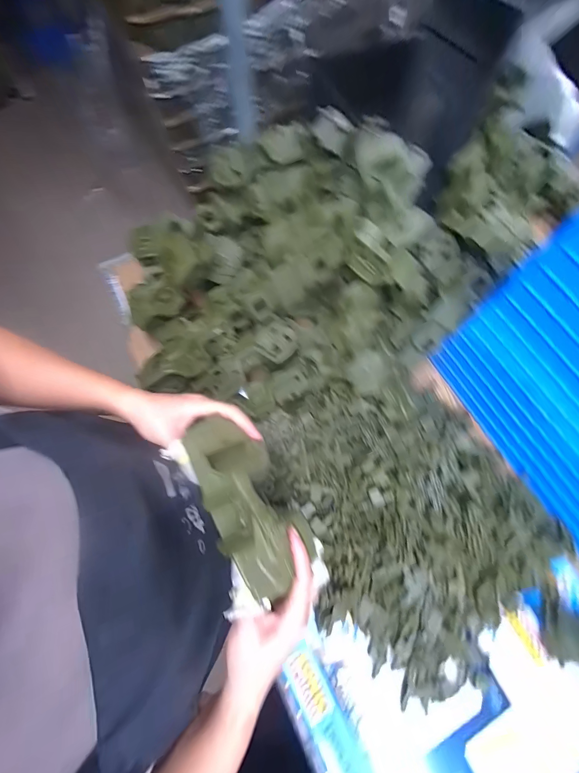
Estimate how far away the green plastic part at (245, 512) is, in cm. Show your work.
Edges: (213, 416), (278, 603)
Actual size: about 19.8 cm
Apparent size = sqrt((278 - 213)^2 + (603 - 416)^2) = 198 px
Focal length: about 310 px
Depth = focal length * actual size / apparent size = 310 * 19.8 / 198 = 31.0 cm
